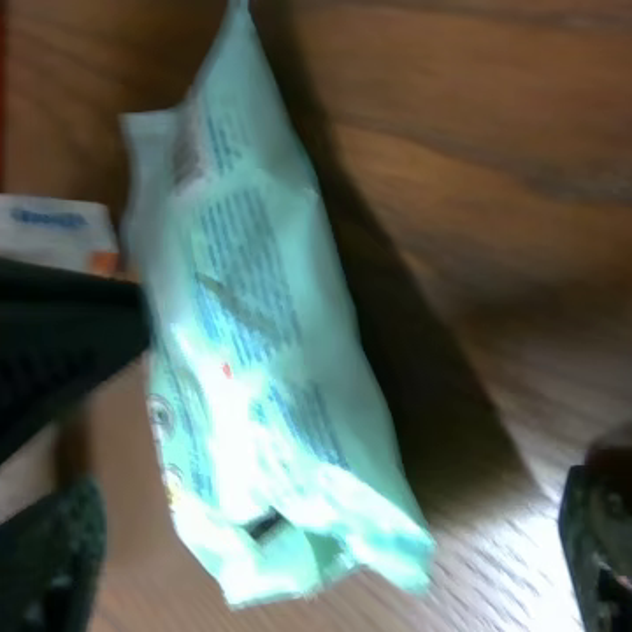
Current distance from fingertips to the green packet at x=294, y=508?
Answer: 0.018 m
